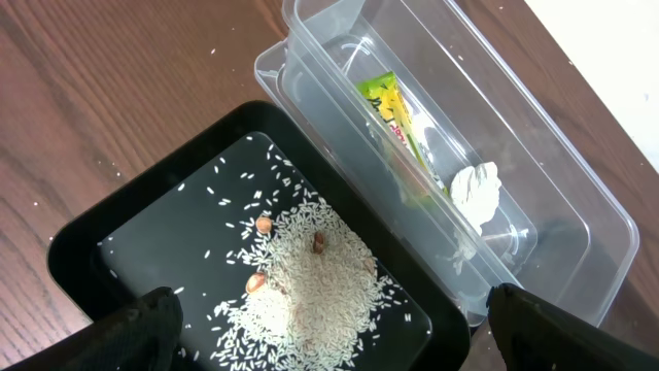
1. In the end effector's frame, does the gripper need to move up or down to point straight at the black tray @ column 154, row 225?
Down.
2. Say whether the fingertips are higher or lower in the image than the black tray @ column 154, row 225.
Lower.
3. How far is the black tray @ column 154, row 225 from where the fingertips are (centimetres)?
21.8 cm.
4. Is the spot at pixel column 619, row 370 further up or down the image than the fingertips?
Down.
